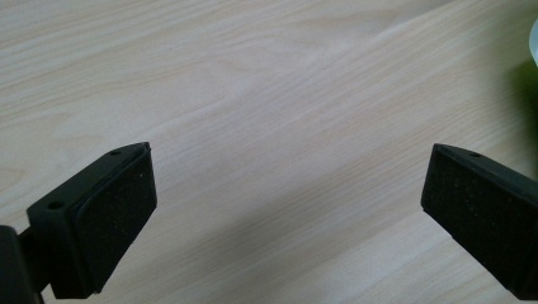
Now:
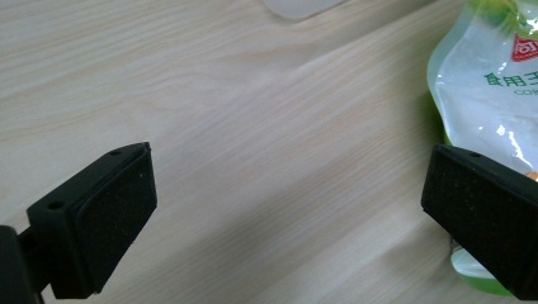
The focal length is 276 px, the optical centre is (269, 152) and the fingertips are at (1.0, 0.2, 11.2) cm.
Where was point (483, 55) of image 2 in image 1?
out of view
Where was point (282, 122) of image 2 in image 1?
[361, 87]
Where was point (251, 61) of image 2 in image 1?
[330, 26]
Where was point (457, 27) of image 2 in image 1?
out of view
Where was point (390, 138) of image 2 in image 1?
[475, 110]
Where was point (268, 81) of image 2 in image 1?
[347, 46]
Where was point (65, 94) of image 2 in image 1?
[150, 51]
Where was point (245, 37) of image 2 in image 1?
[323, 2]
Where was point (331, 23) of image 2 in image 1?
out of view
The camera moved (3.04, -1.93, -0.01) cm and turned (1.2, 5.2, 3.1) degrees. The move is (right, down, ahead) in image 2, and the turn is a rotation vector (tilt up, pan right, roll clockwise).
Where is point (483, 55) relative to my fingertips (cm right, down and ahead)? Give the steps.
In image 1: out of view, so can't triangulate
Estimated depth ≈ 16.8 cm
Right of the camera ≈ 13.2 cm
Down from the camera ≈ -6.0 cm
Offset = (right, down, depth) − fingertips = (13.2, -6.0, 16.8) − (1.0, 0.2, 11.2) = (12.2, -6.2, 5.6) cm
Is that point where the fingertips would close? no
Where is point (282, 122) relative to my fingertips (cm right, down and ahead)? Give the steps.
In image 1: (361, 87)
Lens distortion: small
Without the rotation = (361, 87) rotated by (-1.2, -5.2, -3.1) degrees = (330, 91)
Disparity in x = 330 − 282 = 48 px
Pixels from centre = 330 − 269 = 61 px
Depth = (focal length × move right − pixels from centre × move ahead) / disparity = (276 × 3.04 − 61 × (-0.01)) / 48 = (839.04 − (-0.61)) / 48 = 839.65 / 48 = 17.5 cm
Right of the camera = (x − centre x) × depth / focal length = (282 − 269) × 17.5 / 276 = 0.8 cm
Down from the camera = (y − centre y) × depth / focal length = (122 − 152) × 17.5 / 276 = -1.9 cm
Offset = (right, down, depth) − fingertips = (0.8, -1.9, 17.5) − (1.0, 0.2, 11.2) = (-0.2, -2.1, 6.3) cm
Is that point where the fingertips would close? no
